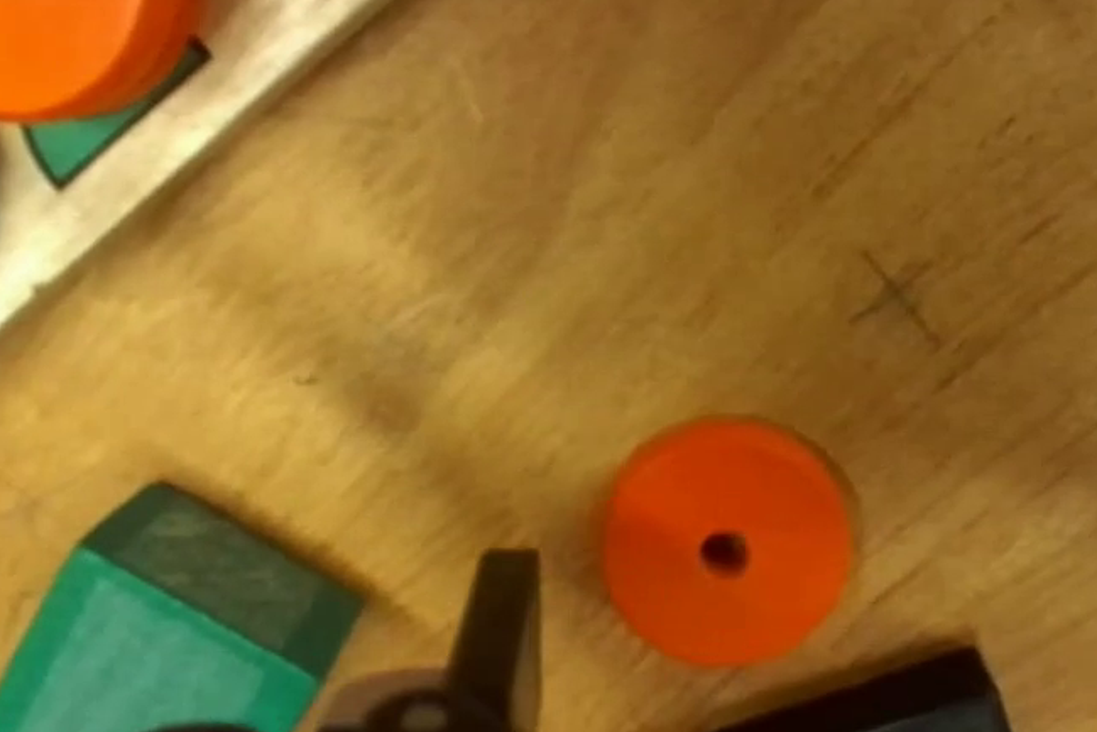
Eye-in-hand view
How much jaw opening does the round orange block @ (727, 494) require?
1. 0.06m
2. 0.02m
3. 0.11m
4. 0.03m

4. 0.03m

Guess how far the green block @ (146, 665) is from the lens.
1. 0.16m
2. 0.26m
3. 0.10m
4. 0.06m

1. 0.16m

